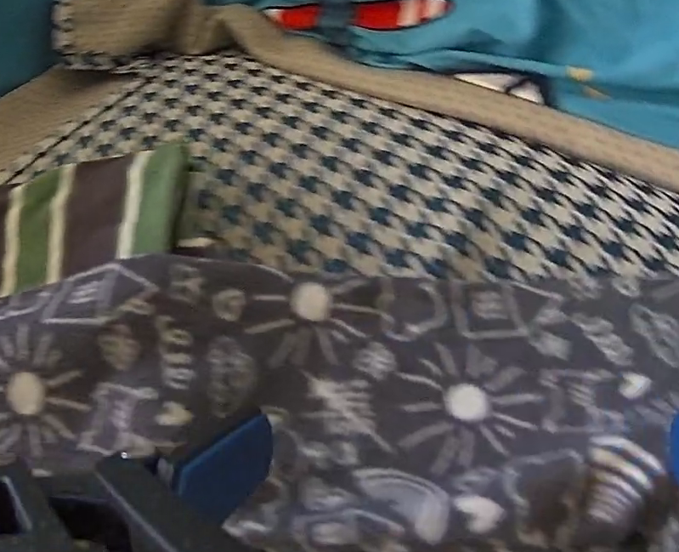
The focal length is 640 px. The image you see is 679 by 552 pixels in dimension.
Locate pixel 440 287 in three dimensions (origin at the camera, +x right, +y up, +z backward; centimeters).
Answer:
(4.5, -0.5, -28.0)

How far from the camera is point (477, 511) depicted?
0.641ft

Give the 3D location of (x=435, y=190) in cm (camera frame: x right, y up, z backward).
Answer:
(5.3, 4.8, -34.9)

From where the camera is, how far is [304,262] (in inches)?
12.74

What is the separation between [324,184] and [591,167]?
16.2 centimetres

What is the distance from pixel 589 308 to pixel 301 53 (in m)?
0.301

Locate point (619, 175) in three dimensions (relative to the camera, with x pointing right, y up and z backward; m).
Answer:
(0.168, 0.061, -0.355)

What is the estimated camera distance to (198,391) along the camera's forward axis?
242 millimetres

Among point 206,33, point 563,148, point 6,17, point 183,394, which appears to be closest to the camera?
point 183,394

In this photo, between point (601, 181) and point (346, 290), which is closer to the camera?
point (346, 290)

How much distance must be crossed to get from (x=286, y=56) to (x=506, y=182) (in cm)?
21.0

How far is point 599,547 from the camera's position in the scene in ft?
0.636

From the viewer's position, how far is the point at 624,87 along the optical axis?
0.351 metres

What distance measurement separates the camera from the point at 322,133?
0.398 m

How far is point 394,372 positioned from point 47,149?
302 millimetres

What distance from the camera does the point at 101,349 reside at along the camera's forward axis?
245 millimetres

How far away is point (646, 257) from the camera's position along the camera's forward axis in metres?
0.303

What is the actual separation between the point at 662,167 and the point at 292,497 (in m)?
0.283

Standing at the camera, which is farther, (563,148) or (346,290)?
(563,148)

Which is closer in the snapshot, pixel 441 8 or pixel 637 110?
pixel 637 110

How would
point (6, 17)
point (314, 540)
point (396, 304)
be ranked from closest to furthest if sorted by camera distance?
point (314, 540), point (396, 304), point (6, 17)

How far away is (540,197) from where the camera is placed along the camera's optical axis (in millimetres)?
342
